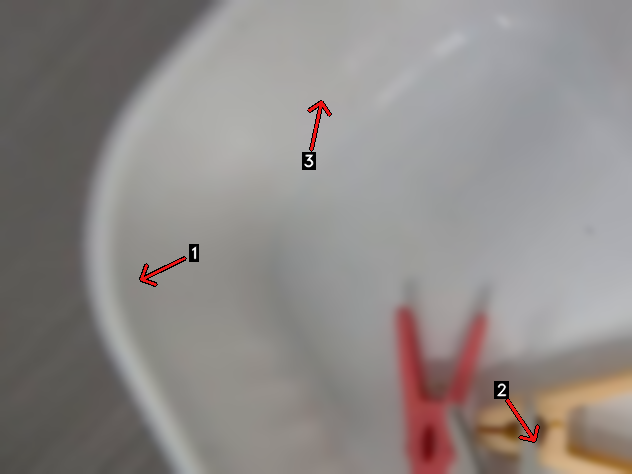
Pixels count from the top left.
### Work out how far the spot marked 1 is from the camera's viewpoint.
About 16.6 cm.

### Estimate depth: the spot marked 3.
About 17.5 cm.

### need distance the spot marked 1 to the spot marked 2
About 12.3 cm.

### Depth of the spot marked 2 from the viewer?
About 15.1 cm.

